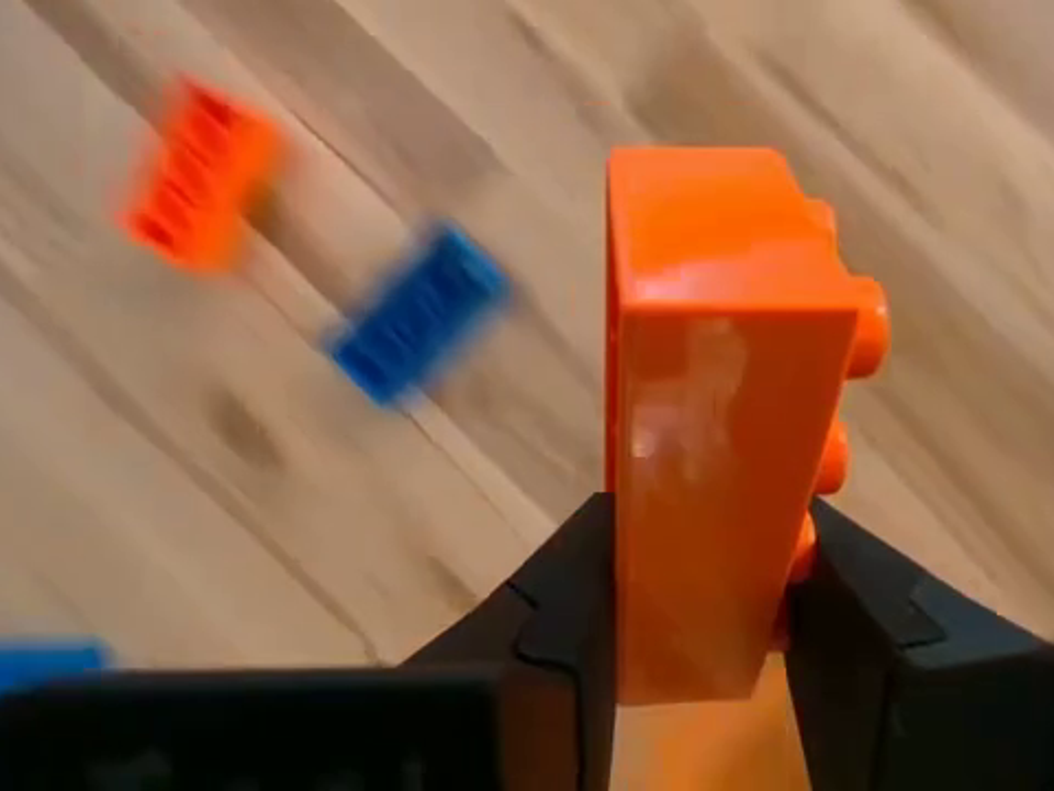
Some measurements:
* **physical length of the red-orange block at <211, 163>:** 6.4 centimetres
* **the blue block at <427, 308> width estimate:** 3.4 centimetres
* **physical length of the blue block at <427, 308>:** 6.7 centimetres
